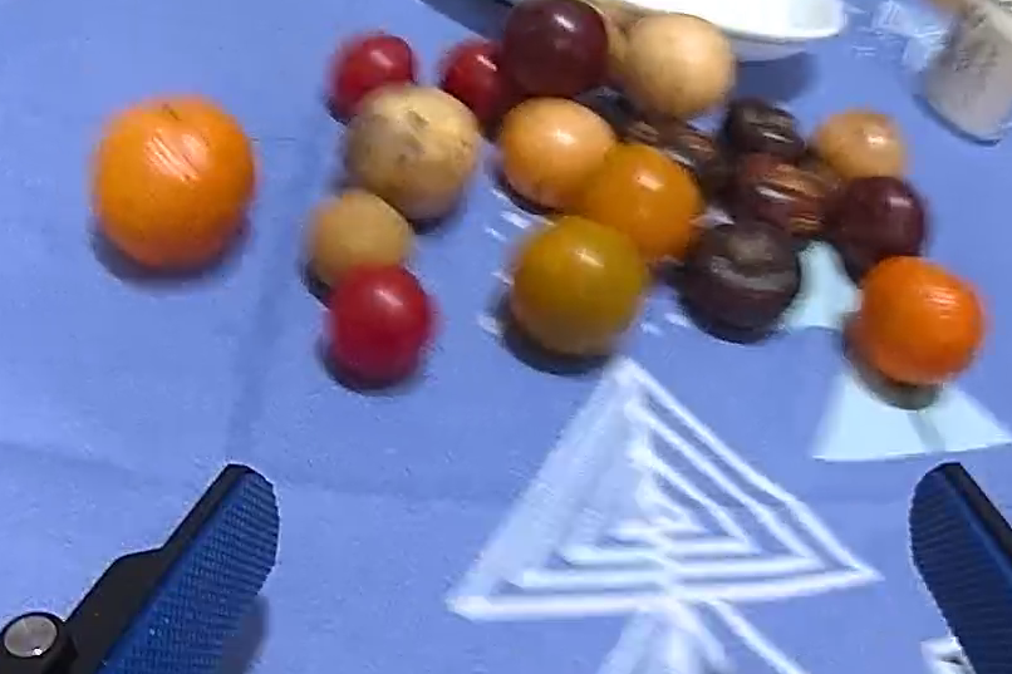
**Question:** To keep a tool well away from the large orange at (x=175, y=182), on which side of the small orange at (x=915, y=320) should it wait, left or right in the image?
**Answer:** right

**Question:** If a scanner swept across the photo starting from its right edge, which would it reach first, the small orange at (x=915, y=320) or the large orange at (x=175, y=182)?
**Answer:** the small orange

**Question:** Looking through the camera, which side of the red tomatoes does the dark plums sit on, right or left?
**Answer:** right

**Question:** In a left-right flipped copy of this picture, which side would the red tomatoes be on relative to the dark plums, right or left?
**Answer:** right

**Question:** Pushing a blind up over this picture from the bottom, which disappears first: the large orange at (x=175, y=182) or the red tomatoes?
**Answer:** the red tomatoes

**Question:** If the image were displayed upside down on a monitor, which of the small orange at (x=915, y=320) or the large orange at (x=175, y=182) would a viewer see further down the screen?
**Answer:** the large orange

